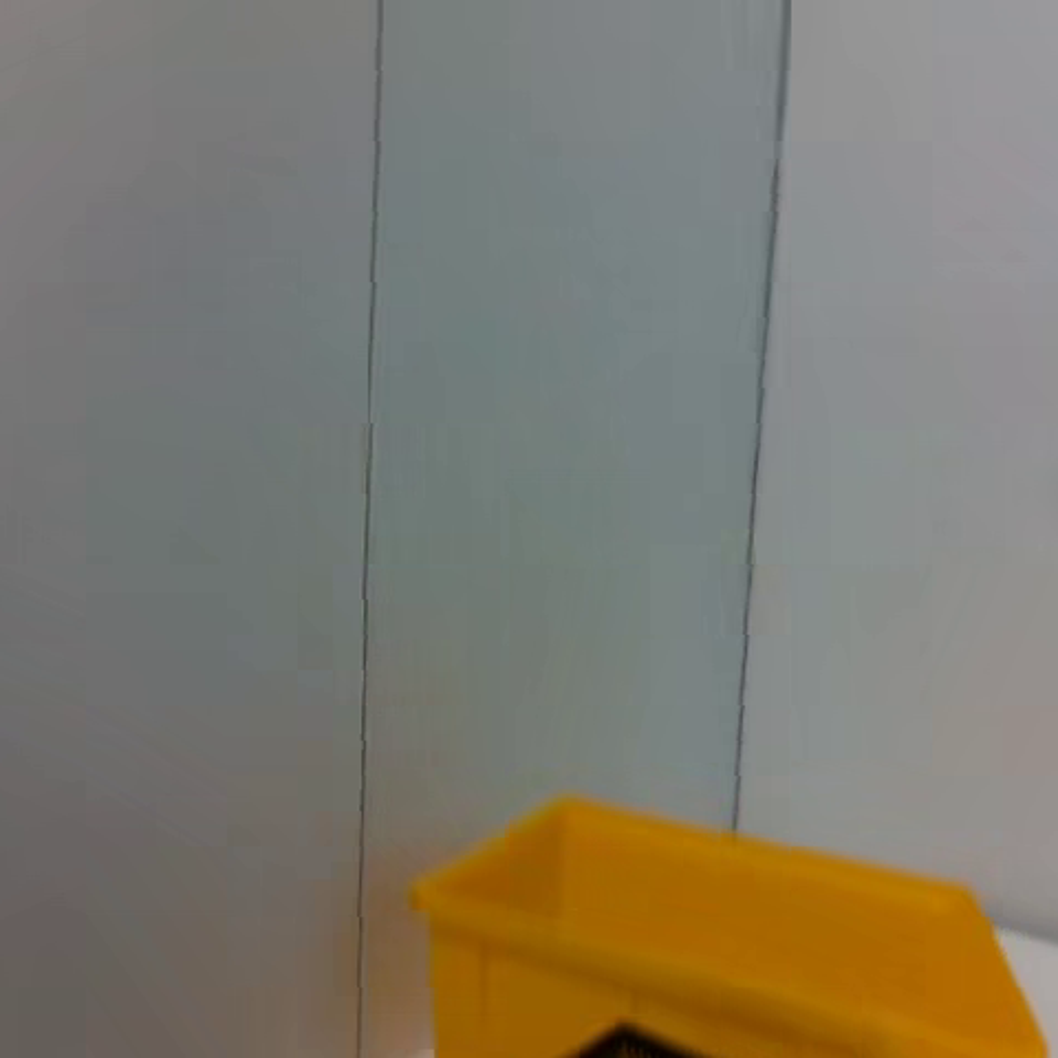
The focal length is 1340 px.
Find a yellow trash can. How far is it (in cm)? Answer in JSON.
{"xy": [721, 937], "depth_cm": 60.6}
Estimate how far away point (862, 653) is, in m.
0.861
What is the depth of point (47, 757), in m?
0.456
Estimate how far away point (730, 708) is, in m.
0.898
